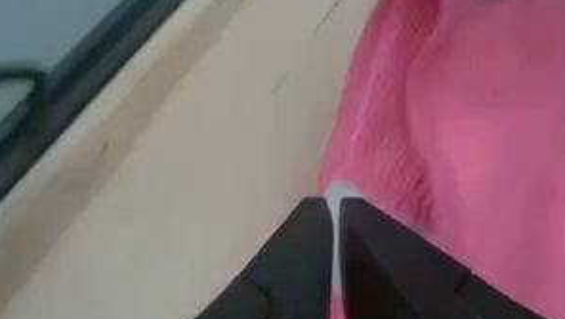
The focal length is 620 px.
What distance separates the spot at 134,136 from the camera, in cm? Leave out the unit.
18.7
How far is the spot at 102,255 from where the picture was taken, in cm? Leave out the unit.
16.3
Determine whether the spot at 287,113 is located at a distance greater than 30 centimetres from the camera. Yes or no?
no
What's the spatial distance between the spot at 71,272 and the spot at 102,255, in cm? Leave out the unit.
0.9
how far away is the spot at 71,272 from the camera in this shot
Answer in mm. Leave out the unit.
160
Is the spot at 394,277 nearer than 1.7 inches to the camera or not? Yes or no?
no
